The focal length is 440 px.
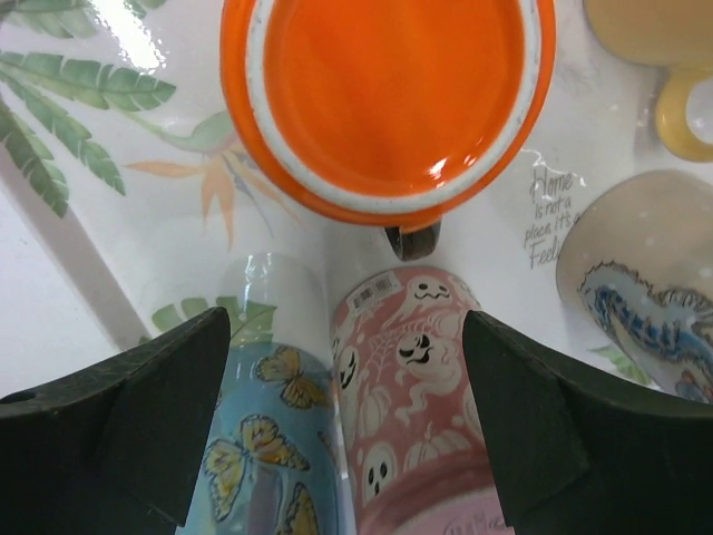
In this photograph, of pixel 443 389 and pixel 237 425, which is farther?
pixel 237 425

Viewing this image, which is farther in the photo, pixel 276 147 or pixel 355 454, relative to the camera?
pixel 355 454

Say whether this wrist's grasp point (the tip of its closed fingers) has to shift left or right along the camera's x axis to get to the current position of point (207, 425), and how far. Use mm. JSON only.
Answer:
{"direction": "left", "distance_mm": 41}

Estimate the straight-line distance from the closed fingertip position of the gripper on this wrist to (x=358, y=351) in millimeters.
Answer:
54

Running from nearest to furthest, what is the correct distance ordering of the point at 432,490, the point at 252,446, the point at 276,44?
the point at 276,44 < the point at 432,490 < the point at 252,446

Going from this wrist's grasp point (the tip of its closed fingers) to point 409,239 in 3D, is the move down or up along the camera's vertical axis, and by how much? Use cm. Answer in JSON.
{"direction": "up", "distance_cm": 2.7}

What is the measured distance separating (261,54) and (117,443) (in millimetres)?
83

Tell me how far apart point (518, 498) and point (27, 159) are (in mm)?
216

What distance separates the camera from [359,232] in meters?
0.22

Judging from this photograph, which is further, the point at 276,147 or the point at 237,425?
the point at 237,425

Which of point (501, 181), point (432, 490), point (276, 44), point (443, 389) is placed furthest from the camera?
point (501, 181)

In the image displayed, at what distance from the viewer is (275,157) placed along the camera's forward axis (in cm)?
10.9

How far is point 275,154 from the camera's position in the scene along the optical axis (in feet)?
0.35

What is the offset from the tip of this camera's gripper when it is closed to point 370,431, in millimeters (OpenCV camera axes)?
(9, 44, 15)

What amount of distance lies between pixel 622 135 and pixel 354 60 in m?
0.17

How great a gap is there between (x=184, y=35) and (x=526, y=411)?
6.78 inches

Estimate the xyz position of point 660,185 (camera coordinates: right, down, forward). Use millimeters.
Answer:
(151, -40, 214)

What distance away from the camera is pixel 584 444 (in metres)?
0.07

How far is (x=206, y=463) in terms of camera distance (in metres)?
0.18

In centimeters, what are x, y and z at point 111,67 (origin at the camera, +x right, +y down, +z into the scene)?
(-9.3, -7.7, 16.7)

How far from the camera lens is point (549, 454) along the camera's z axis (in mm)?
87

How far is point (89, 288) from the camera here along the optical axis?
0.22m

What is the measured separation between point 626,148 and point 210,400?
21.9 cm

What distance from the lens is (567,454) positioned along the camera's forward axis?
0.08 m

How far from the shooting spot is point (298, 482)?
0.18m

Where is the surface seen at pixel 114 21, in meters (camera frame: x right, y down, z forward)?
(-0.089, -0.090, 0.160)

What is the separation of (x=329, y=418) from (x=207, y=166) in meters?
0.14
